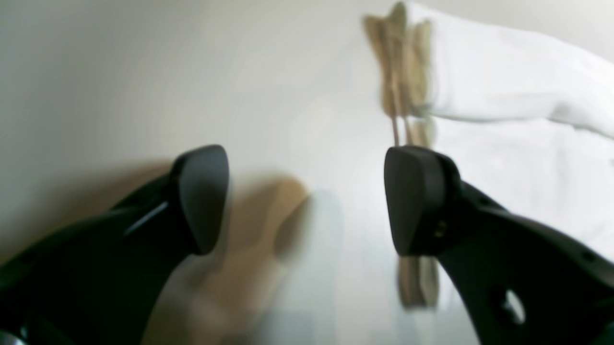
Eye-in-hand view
- Report the depth value at the surface at (x=181, y=70).
- 15.0 centimetres
- What is the depth value of the point at (x=503, y=96)?
- 20.0 centimetres
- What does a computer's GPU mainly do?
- Processes graphics and parallel calculations
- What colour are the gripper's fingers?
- The gripper's fingers are black.
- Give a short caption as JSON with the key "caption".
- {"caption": "A robot gripper above a white cloth with tan edging"}
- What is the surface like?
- It is a smooth, plain, greyish surface with soft shadows on it.
